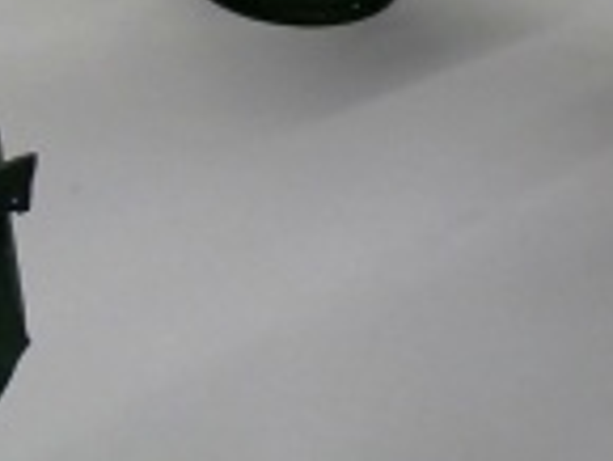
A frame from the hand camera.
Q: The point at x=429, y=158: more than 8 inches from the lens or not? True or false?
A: True.
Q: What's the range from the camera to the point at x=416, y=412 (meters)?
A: ~0.213 meters.
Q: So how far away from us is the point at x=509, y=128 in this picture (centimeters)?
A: ~30.0 centimeters.
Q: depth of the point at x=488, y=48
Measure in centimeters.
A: ~33.5 centimeters.
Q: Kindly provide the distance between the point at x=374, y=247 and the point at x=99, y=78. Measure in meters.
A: ~0.112 meters.
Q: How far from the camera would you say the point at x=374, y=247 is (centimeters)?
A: ~25.3 centimeters.
